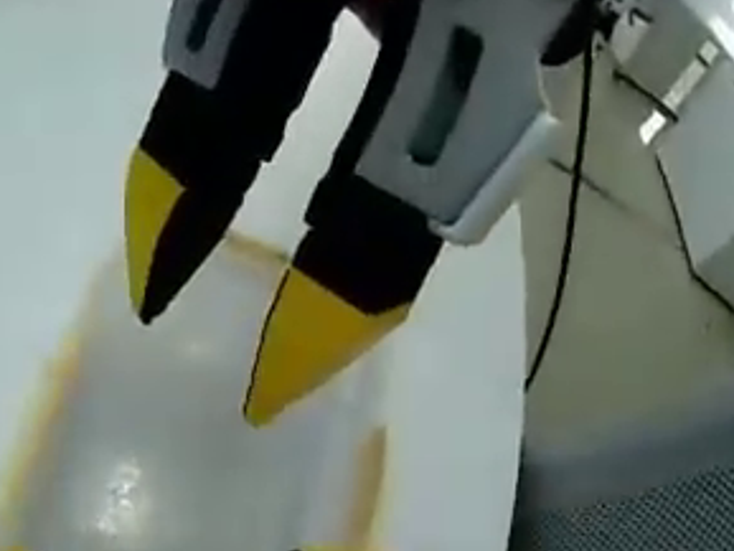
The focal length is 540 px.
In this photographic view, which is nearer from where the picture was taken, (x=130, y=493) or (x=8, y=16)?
(x=130, y=493)

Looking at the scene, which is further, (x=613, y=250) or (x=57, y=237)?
(x=613, y=250)

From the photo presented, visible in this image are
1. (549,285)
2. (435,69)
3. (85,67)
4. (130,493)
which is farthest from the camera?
(549,285)

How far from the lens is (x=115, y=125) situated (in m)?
0.29

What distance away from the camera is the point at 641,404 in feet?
5.46

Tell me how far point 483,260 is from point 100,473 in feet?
0.87

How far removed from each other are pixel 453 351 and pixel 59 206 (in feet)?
0.76

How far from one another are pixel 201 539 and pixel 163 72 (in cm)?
29.3

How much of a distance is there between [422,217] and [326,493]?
0.17 metres

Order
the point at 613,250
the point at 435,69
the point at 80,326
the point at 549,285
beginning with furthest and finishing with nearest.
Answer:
the point at 613,250 > the point at 549,285 > the point at 80,326 > the point at 435,69

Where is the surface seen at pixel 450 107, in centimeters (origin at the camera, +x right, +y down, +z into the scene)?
(1.7, -3.0, 9.5)

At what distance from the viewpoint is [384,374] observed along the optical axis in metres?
0.28

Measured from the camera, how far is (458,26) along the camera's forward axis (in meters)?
0.09

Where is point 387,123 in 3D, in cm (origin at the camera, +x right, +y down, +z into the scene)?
(0.5, -2.8, 9.9)

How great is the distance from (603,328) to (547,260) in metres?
0.31

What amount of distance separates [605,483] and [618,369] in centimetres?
163.4

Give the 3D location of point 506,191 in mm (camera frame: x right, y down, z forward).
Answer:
(26, -15, 96)

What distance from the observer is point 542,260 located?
5.794ft

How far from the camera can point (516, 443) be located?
292 mm

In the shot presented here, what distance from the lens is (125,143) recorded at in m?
0.29

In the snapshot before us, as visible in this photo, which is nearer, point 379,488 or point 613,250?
point 379,488

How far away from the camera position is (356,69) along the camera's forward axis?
0.41 meters

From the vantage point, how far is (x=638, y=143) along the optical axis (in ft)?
9.19
